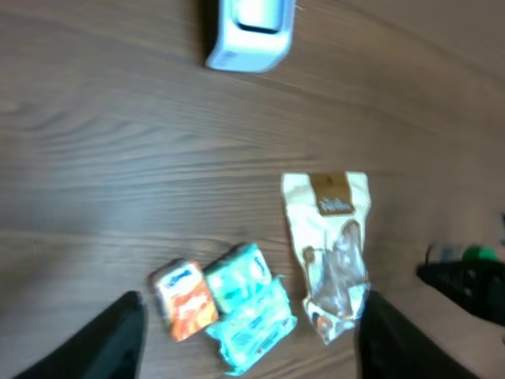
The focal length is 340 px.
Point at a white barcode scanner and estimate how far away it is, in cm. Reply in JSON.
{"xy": [254, 27], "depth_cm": 38.5}
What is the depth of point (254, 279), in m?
0.407
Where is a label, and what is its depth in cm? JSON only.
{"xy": [331, 187], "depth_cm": 50.0}
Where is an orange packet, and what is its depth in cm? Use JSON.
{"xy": [179, 283], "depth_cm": 36.3}
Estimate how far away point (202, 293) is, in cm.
37.5
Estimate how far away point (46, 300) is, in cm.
33.0
